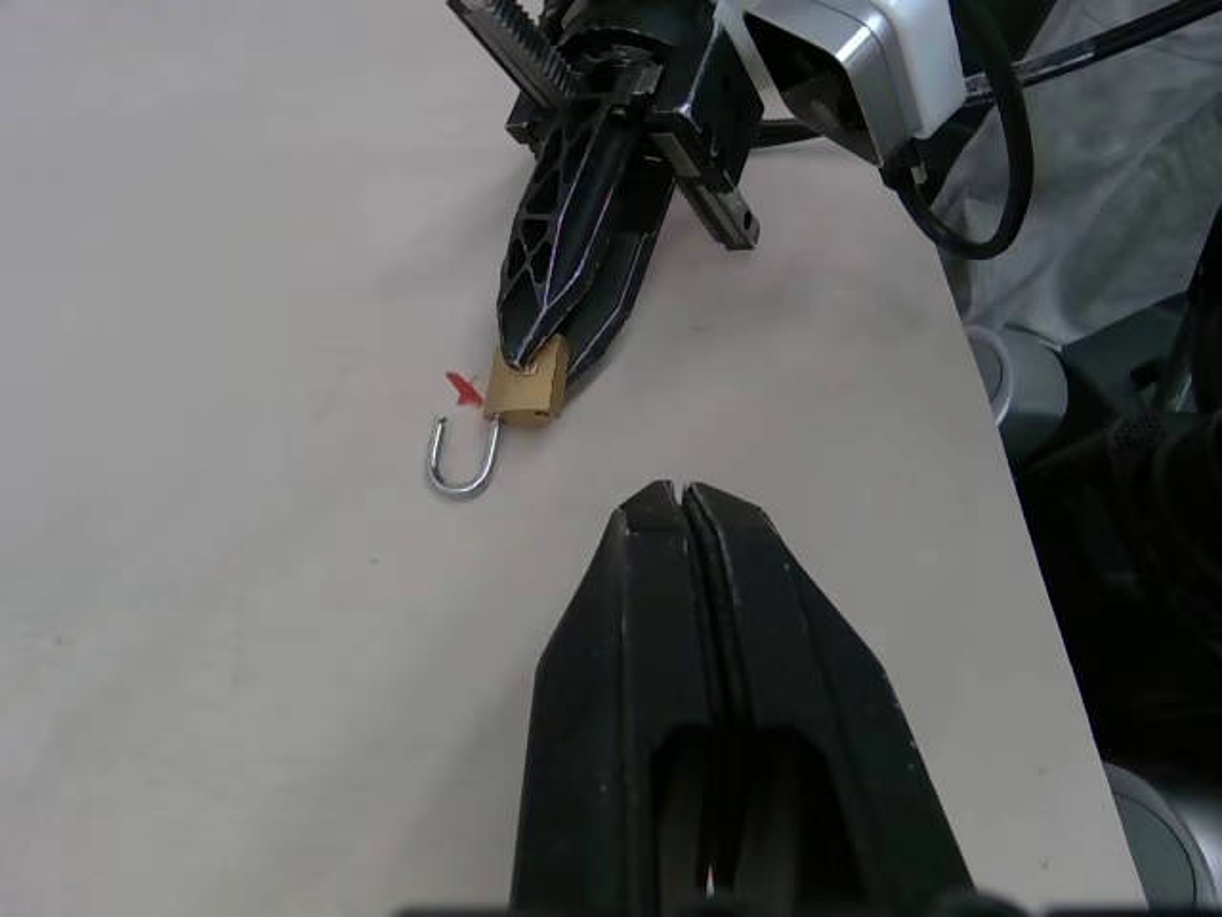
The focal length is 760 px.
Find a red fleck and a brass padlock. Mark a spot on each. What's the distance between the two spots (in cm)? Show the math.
Red fleck: pixel (468, 396), depth ≈ 19.9 cm
Brass padlock: pixel (527, 400), depth ≈ 18.9 cm
Offset across the image ≈ 1.7 cm
Depth offset = 19.9 - 18.9 = 1.0 cm
Distance = √(offset across the image² + depth offset²) = √(1.7² + 1.0²) = 2.0 cm
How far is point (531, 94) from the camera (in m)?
0.20
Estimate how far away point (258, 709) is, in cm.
15.3
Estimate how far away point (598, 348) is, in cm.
20.2
